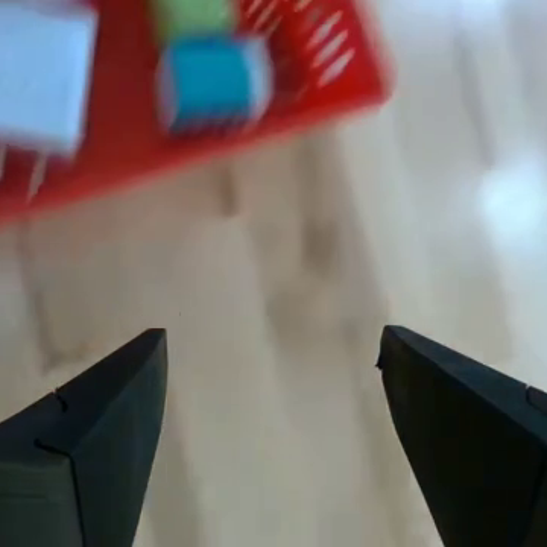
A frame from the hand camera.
the white plug at pixel (29, 82) alignment move from the gripper's centerline: 79 mm left; 57 mm up
the white plug at pixel (29, 82) along-axis offset from the fingertips: 75 mm
